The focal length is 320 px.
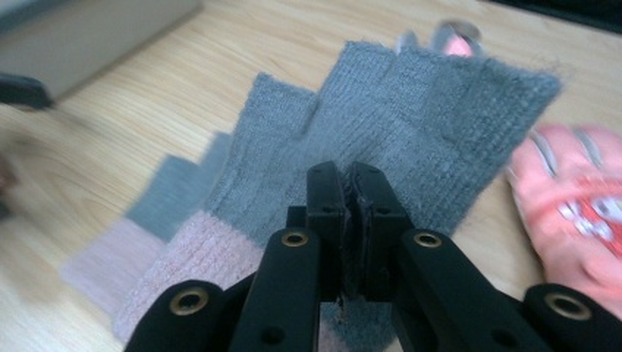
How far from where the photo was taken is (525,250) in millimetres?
227

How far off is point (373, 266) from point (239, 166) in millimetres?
111

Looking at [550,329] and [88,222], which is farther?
[88,222]

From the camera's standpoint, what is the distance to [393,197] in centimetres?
8.5

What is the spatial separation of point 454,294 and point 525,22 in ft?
1.526

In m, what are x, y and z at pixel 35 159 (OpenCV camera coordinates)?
(-0.241, -0.015, 0.278)

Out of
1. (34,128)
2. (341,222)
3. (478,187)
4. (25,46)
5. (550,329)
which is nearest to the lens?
(550,329)

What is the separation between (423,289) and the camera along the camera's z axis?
0.195 feet

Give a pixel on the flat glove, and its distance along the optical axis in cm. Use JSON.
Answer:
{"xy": [140, 228], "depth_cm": 22.4}

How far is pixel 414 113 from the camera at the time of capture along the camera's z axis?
122mm

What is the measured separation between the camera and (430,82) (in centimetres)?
11.9

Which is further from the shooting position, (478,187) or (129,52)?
(129,52)

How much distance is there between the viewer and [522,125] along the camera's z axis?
9.2cm

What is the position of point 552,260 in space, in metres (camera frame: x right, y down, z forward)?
(0.153, 0.054, 0.200)

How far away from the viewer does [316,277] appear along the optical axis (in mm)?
60

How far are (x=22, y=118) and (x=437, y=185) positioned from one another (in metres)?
0.381

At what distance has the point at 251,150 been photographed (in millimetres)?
170

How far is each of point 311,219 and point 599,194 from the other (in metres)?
0.226
